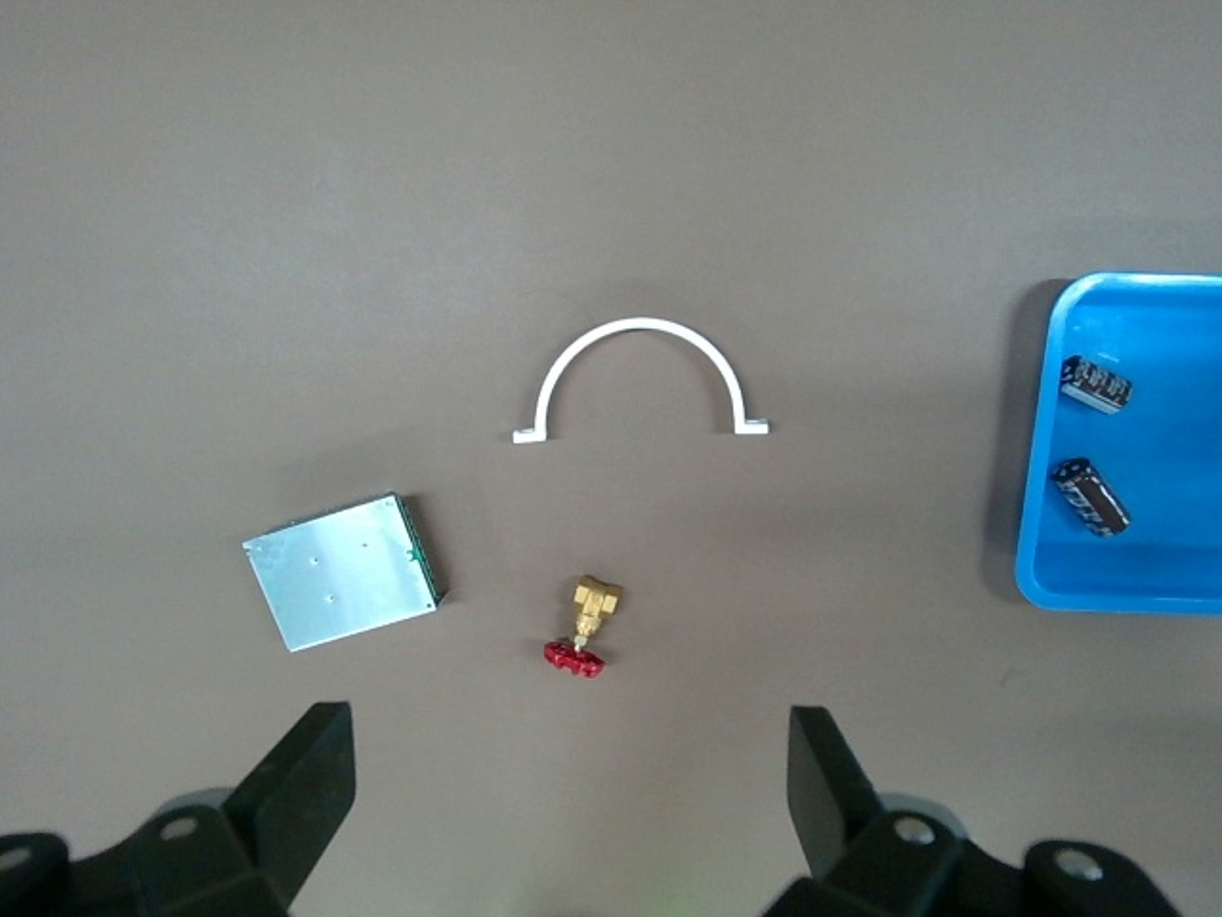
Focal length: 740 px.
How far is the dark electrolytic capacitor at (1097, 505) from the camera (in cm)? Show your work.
Physical size ≈ 6.7 cm
Opposite edges: (1064, 464), (1119, 532)
Apparent size = sqrt((1119 - 1064)^2 + (532 - 464)^2) = 87 px
Distance = focal length * physical size / apparent size = 740 * 6.7 / 87 = 57.0 cm
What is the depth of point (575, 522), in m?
0.614
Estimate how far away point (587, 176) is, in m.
0.561
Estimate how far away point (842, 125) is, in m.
0.551
